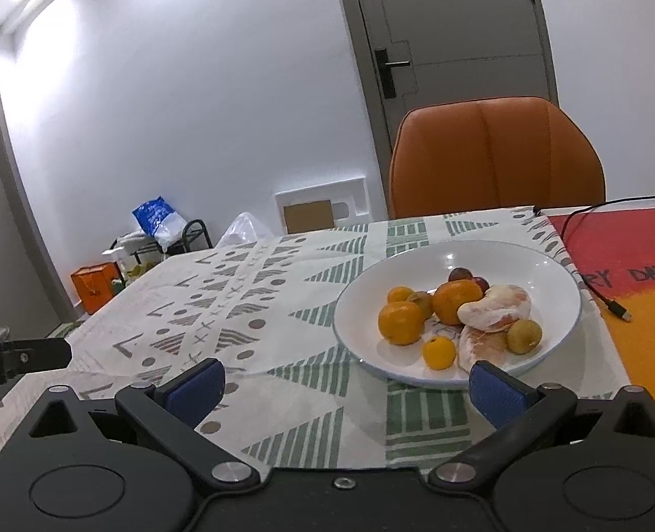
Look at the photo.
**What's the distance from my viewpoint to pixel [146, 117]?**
~1793 millimeters

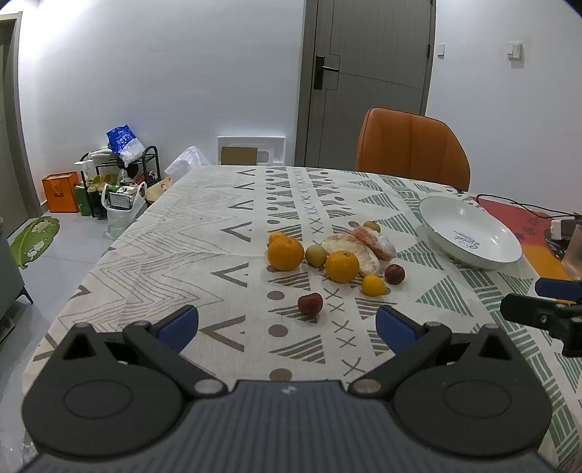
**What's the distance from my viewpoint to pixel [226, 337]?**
~228 millimeters

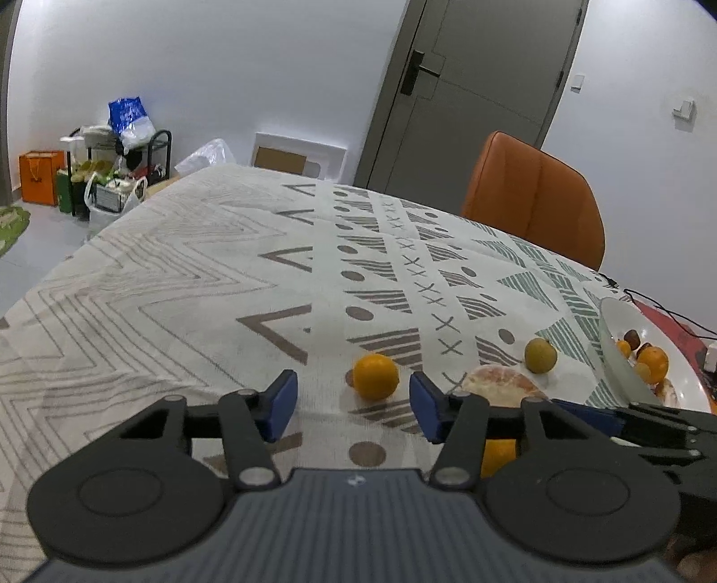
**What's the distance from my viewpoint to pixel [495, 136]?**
~617 millimeters

